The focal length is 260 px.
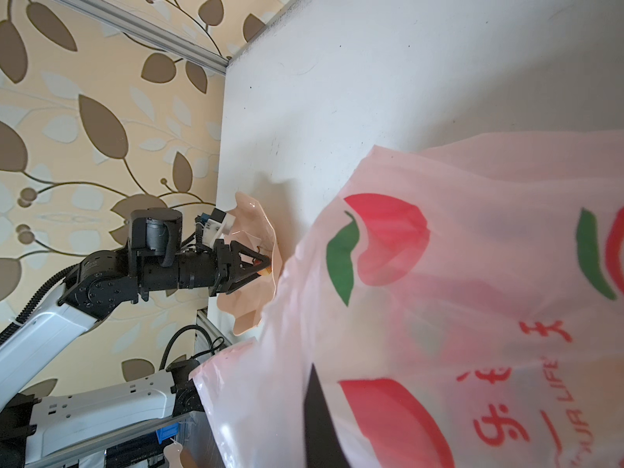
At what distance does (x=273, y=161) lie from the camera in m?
0.516

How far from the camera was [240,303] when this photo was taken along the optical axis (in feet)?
1.779

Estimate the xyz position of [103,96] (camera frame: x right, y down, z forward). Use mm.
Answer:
(-543, -334, 638)

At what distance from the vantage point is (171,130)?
75.5 centimetres

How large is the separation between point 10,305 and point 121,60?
629 mm

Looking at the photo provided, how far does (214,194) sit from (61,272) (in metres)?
0.547

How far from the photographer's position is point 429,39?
297 millimetres

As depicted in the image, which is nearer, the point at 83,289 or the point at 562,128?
the point at 562,128

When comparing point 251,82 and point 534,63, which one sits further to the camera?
point 251,82

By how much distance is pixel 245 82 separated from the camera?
2.080 ft

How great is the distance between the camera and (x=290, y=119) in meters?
0.478

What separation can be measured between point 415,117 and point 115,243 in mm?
785

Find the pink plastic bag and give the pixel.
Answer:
(484,284)

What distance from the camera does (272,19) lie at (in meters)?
0.552

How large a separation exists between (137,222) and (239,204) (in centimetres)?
22.4

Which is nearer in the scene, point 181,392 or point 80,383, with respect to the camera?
point 181,392

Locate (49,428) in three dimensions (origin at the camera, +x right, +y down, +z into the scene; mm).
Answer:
(-388, 268, 359)

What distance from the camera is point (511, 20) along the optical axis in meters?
0.246
